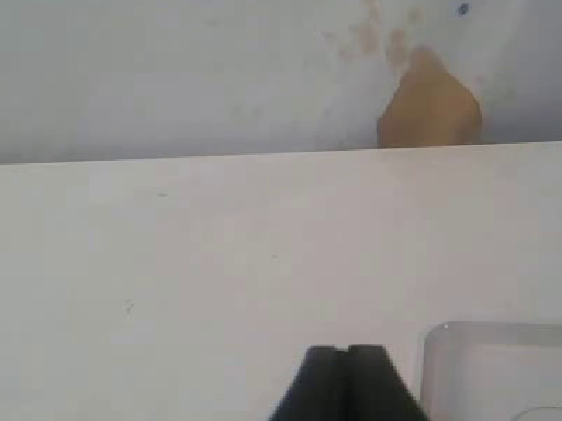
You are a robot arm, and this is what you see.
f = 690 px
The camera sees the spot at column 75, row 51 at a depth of 73.4 cm.
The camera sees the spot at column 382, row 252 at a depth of 53.4 cm.
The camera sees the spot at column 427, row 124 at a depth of 72.3 cm.
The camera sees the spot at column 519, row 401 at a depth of 38.1 cm.
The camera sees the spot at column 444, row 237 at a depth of 54.3 cm.
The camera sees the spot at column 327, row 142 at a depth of 75.0 cm.
